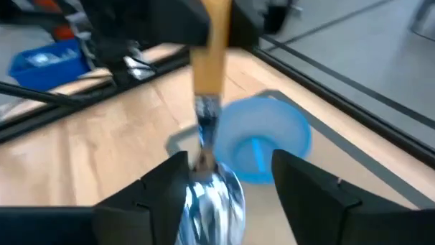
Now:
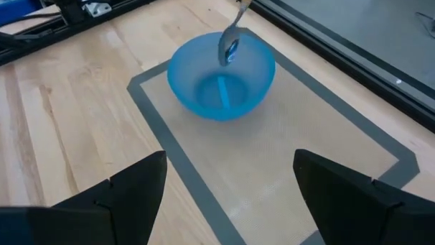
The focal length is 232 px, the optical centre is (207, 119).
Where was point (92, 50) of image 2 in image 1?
[135, 109]
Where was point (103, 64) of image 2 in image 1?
[143, 122]
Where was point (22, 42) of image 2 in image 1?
[76, 101]
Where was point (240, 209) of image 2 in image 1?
out of view
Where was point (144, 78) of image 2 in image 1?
[180, 136]
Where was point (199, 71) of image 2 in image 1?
[234, 133]
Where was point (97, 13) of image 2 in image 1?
[142, 76]
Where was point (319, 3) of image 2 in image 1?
[343, 57]
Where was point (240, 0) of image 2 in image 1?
[270, 64]
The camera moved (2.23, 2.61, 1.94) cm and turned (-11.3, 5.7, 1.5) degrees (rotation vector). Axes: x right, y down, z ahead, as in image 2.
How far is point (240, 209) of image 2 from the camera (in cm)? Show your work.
Match in image 1: out of view, so can't triangulate
Depth ≈ 31.0 cm
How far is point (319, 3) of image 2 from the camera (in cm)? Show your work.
Match in image 1: (343, 57)
Lens distortion: small
With the camera's turn undone = (343, 57) rotated by (11.3, -5.7, -1.5) degrees = (320, 6)
Disparity in y = 6 - 3 = 3 px, too small to triangulate
Depth ≈ 197.2 cm
